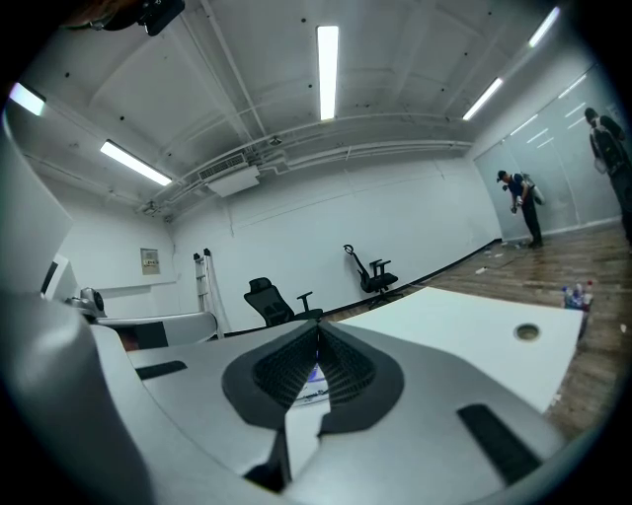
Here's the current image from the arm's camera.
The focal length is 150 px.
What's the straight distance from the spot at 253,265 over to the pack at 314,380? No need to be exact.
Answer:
Approximately 2.8 m
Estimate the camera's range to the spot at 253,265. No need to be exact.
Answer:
Approximately 2.7 m
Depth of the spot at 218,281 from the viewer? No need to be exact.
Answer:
Approximately 2.7 m
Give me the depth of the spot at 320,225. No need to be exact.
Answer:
Approximately 2.7 m
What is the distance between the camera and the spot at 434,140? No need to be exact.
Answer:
Approximately 2.2 m
